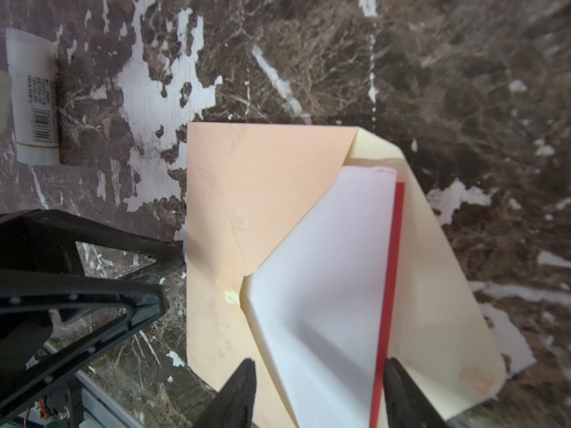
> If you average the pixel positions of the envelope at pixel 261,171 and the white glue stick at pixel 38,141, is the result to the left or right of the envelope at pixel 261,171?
Left.
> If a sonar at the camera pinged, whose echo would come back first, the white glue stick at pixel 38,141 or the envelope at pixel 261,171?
The envelope.
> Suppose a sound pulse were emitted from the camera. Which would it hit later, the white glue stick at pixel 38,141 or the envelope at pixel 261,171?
The white glue stick.
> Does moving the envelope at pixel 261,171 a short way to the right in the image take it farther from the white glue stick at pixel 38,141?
Yes.
